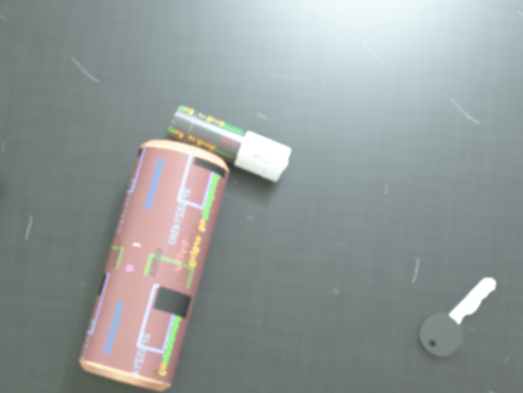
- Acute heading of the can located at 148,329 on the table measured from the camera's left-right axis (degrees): 75
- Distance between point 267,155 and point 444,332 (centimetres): 14.7
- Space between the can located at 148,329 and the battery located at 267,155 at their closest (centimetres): 0.6
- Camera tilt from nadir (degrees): 11
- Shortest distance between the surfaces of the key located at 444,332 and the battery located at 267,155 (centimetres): 11.9
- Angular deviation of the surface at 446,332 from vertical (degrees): 90
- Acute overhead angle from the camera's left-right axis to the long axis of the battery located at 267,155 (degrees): 22
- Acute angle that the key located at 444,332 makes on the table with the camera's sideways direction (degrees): 36
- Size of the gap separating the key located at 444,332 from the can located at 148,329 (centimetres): 13.4
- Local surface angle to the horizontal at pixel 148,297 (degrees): 5
